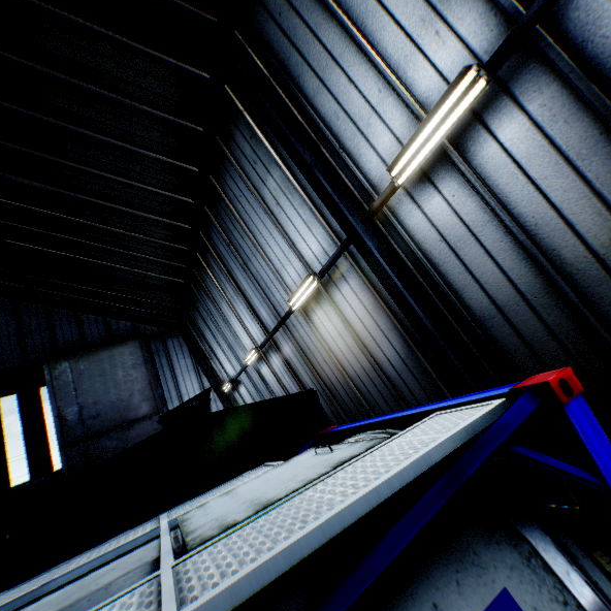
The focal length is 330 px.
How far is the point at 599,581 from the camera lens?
1.39 m

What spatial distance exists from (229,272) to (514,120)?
9.95m

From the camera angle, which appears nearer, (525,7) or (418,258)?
(525,7)

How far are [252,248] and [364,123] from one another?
5.52 m

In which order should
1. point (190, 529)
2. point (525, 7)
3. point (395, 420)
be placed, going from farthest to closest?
point (525, 7)
point (395, 420)
point (190, 529)

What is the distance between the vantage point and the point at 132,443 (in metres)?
16.9

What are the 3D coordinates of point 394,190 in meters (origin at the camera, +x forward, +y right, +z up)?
(5.43, 1.48, 1.90)

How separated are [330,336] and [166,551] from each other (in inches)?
292

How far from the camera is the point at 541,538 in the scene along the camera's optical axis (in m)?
1.48

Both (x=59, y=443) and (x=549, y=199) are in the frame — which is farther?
(x=59, y=443)

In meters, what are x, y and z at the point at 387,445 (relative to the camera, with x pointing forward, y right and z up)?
(1.92, 0.48, -0.82)

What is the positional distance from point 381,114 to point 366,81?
0.54 m

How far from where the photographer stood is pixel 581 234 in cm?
388

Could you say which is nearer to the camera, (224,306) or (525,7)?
(525,7)

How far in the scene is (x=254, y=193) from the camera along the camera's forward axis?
344 inches

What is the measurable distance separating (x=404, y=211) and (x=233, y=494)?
4.90 metres

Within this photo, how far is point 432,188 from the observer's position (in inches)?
199

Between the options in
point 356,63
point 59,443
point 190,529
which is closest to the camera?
point 190,529

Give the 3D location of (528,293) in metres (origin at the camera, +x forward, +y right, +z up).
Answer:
(4.61, 3.18, 0.17)

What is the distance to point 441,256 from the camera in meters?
5.42

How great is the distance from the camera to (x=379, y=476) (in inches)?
55.0

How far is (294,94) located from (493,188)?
4.21 m

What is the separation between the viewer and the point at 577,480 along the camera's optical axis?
147 centimetres
